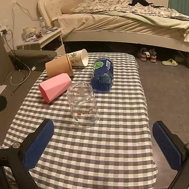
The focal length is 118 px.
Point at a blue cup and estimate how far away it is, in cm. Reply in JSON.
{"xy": [102, 77], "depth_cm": 33.5}
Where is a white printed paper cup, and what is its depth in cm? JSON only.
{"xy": [78, 57], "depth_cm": 43.0}
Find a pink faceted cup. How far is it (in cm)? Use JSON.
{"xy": [55, 87], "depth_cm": 31.9}
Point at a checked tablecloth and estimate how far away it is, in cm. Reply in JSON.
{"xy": [104, 140], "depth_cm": 25.0}
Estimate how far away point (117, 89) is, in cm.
37.2
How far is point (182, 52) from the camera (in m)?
1.552
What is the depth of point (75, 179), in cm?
17.7
